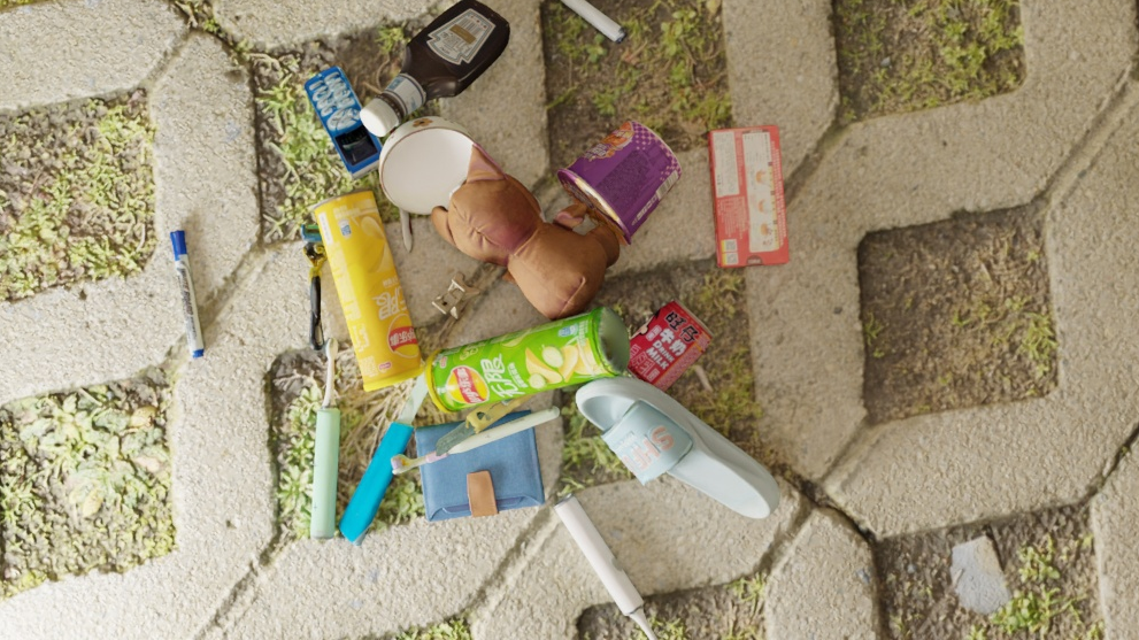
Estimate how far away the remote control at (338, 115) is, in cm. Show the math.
Edge pixels: (319, 71), (369, 171)
True size across the view ≈ 12.6 cm
Size in pixels = sqrt((369 - 319)^2 + (171 - 71)^2) = 112 px
Focal length ≈ 1050 px
Depth = focal length * true size / size in pixels = 1050 * 12.6 / 112 = 118.1 cm
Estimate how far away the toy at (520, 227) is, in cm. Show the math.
Edge pixels: (458, 188), (600, 290)
True size across the view ≈ 18.6 cm
Size in pixels = sqrt((600 - 458)^2 + (290 - 188)^2) = 175 px
Depth = focal length * true size / size in pixels = 1050 * 18.6 / 175 = 111.6 cm
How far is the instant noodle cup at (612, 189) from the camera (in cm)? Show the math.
Edge pixels: (658, 135), (592, 210)
True size across the view ≈ 10.7 cm
Size in pixels = sqrt((658 - 592)^2 + (210 - 135)^2) = 100 px
Depth = focal length * true size / size in pixels = 1050 * 10.7 / 100 = 112.3 cm
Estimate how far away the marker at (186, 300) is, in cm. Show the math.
Edge pixels: (176, 229), (198, 357)
True size across the view ≈ 14.7 cm
Size in pixels = sqrt((198 - 176)^2 + (357 - 229)^2) = 130 px
Depth = focal length * true size / size in pixels = 1050 * 14.7 / 130 = 118.7 cm
